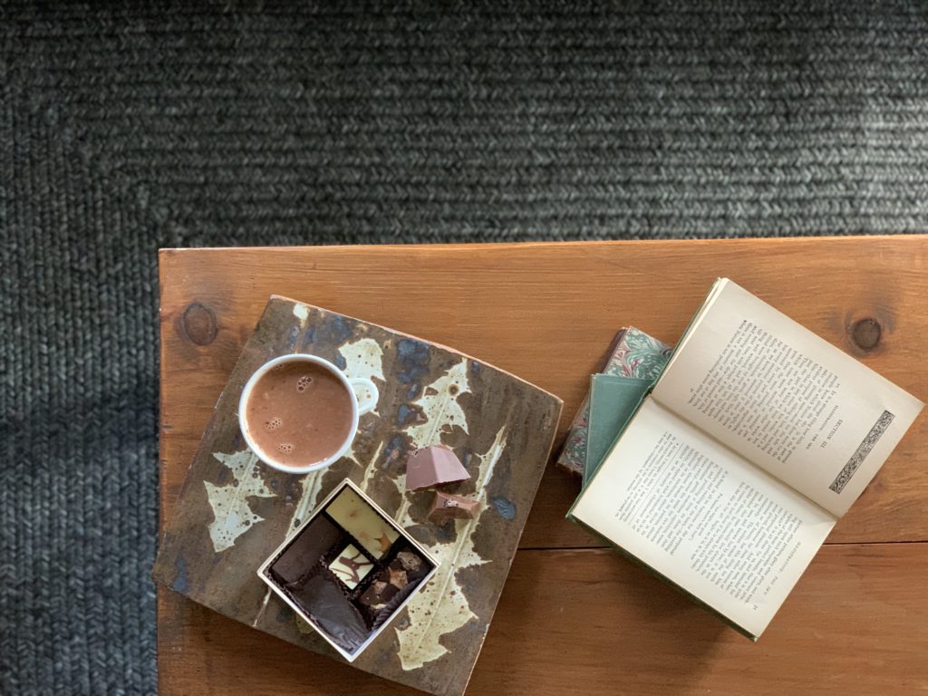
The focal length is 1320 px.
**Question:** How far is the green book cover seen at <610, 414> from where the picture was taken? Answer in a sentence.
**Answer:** Relative to the camera, the green book cover seen at <610, 414> sits at a depth of 101.6 centimeters.

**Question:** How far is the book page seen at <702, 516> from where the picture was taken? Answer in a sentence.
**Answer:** Relative to the camera, the book page seen at <702, 516> sits at a depth of 100.6 centimeters.

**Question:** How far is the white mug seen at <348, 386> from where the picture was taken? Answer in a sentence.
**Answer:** Relative to the camera, the white mug seen at <348, 386> sits at a depth of 96.0 centimeters.

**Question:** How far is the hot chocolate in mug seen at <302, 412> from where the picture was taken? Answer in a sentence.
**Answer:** Relative to the camera, the hot chocolate in mug seen at <302, 412> sits at a depth of 96.8 centimeters.

